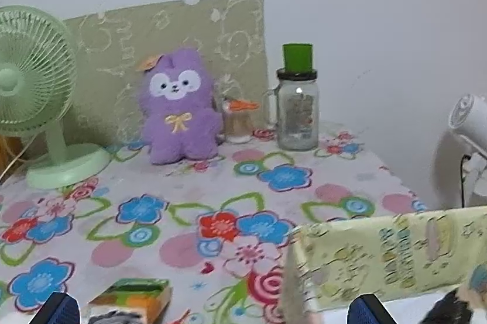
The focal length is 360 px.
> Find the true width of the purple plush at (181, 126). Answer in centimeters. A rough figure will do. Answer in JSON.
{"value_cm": 13}
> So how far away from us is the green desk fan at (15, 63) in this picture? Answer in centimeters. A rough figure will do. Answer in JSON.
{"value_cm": 45}
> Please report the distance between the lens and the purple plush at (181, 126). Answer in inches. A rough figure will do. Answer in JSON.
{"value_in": 24}
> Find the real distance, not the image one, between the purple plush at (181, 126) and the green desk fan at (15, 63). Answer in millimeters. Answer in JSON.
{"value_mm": 295}
